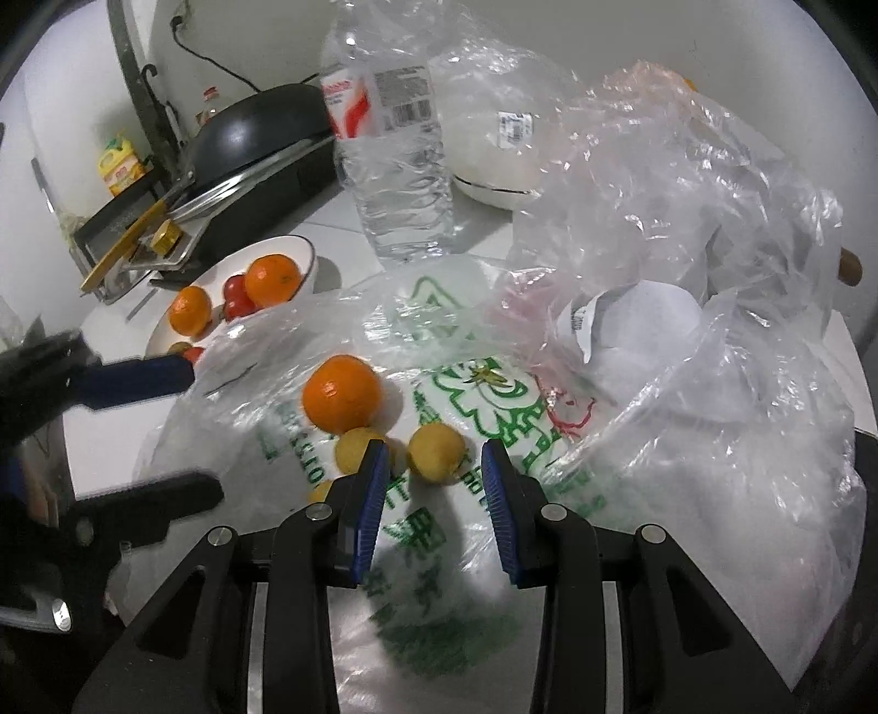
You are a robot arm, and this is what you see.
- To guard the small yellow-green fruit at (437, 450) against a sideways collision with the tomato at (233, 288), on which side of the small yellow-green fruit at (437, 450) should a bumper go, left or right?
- Left.
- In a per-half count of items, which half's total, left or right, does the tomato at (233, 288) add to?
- Left.
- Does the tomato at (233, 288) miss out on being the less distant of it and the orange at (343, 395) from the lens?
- Yes.
